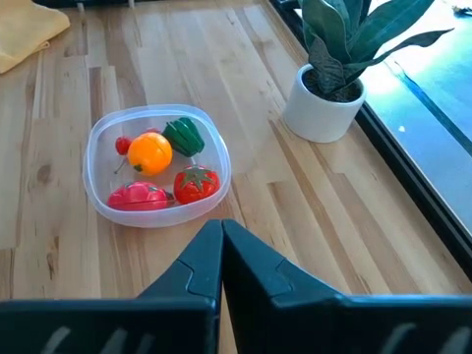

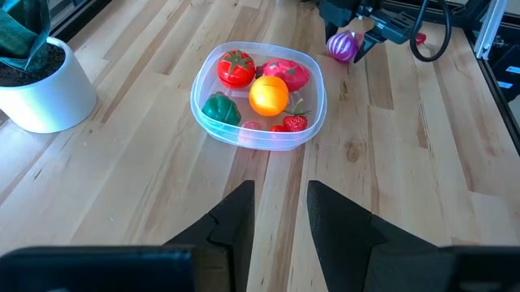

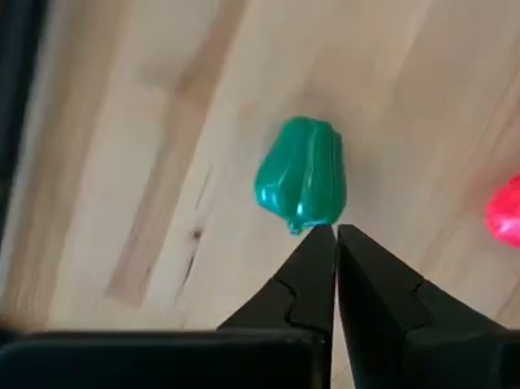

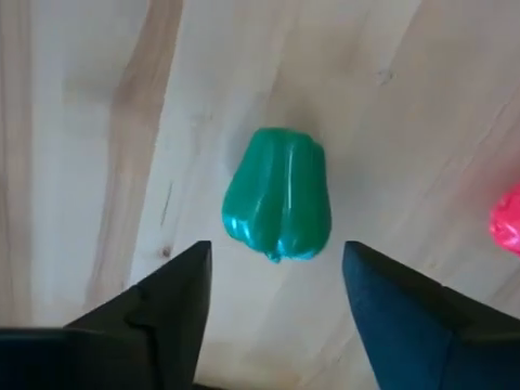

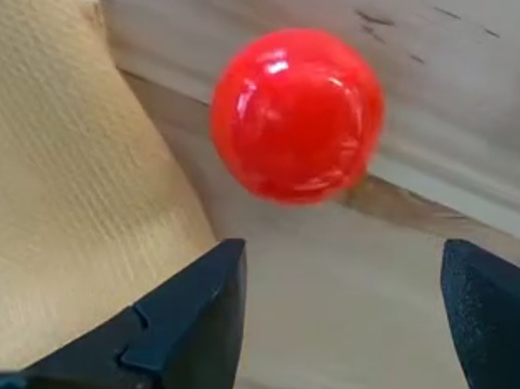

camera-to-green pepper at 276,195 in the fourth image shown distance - 137 mm
